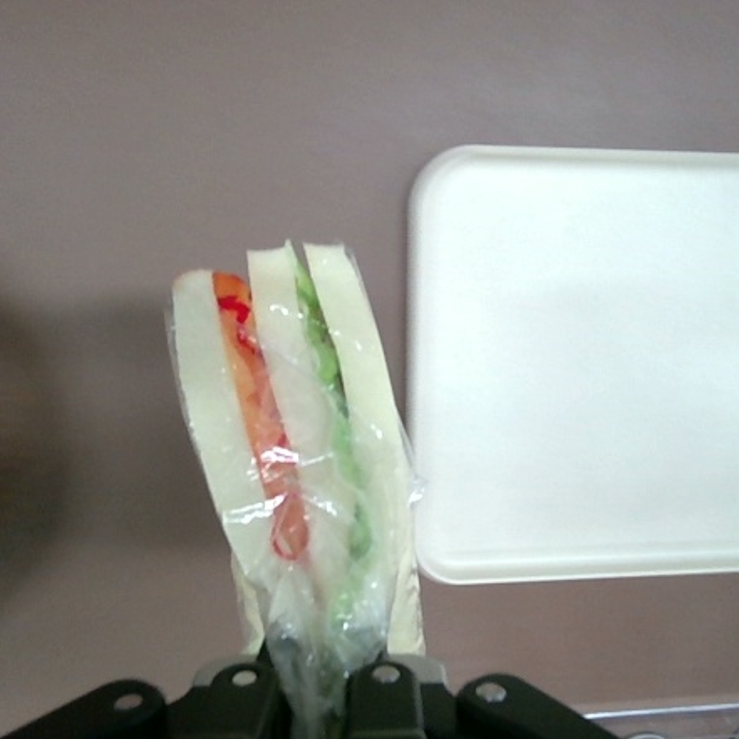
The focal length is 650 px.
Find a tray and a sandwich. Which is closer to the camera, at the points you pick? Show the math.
Tray: at (679, 352), depth: about 40.4 cm
Sandwich: at (297, 446), depth: about 13.5 cm
Compare the depths: 13.5 < 40.4
Answer: sandwich
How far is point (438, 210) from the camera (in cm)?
36.5
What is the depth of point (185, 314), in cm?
14.7
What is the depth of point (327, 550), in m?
0.13
